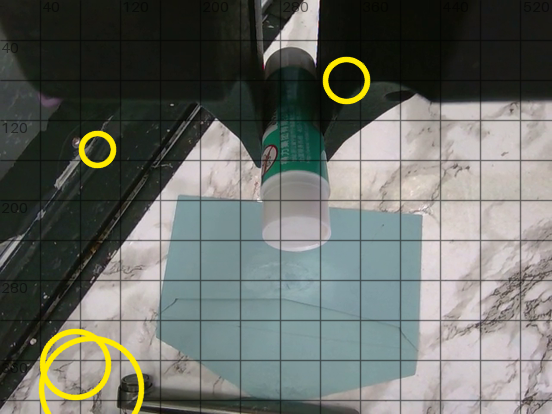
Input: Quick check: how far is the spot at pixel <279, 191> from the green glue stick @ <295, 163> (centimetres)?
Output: approximately 0.9 cm
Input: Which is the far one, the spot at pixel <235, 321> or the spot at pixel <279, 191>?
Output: the spot at pixel <235, 321>
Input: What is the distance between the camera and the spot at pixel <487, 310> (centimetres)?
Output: approximately 26.8 cm
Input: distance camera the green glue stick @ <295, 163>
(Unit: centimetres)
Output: approximately 9.0 cm
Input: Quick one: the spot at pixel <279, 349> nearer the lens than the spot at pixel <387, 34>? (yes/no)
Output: no
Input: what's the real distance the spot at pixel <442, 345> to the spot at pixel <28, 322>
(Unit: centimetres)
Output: approximately 37.2 cm
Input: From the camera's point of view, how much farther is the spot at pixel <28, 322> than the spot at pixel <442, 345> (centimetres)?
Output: approximately 5.2 cm
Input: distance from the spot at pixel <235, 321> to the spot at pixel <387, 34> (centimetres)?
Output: approximately 27.4 cm
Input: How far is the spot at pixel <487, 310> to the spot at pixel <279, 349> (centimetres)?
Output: approximately 17.2 cm
